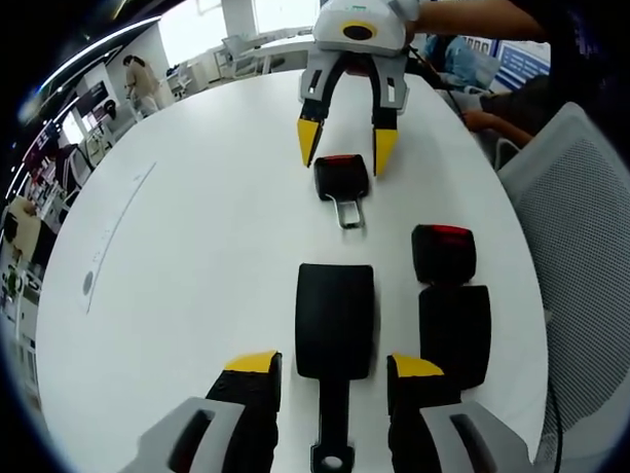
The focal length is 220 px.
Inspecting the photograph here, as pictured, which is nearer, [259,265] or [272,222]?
[259,265]

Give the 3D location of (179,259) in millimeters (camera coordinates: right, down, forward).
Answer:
(-145, 22, 199)

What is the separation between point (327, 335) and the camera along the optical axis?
4.79 inches

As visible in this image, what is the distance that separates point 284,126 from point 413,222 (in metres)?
0.24

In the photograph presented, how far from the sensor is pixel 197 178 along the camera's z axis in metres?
0.27

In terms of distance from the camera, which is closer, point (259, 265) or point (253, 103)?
point (259, 265)

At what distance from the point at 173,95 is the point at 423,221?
388.0 cm

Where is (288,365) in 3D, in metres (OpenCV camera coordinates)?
(-0.021, 0.094, 0.138)

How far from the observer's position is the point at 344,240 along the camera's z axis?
188mm

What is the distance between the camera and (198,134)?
34.9cm

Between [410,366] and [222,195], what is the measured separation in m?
0.24

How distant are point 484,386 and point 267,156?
339mm

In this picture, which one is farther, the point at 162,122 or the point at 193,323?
the point at 162,122

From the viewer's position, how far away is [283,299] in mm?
166

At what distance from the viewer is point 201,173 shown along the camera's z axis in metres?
0.27

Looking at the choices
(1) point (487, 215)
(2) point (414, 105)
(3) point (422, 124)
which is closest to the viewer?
(1) point (487, 215)

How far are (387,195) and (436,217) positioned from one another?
0.176 feet

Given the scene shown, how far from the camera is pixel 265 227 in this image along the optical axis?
205 mm

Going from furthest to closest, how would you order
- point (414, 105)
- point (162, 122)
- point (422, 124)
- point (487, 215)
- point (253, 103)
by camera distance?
1. point (162, 122)
2. point (253, 103)
3. point (414, 105)
4. point (422, 124)
5. point (487, 215)

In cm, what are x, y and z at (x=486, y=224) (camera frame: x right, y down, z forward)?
(18.2, -1.6, 17.9)

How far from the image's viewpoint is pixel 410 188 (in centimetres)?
21.2

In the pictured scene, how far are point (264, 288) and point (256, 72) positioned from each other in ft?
7.22

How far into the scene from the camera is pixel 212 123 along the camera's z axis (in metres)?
0.36
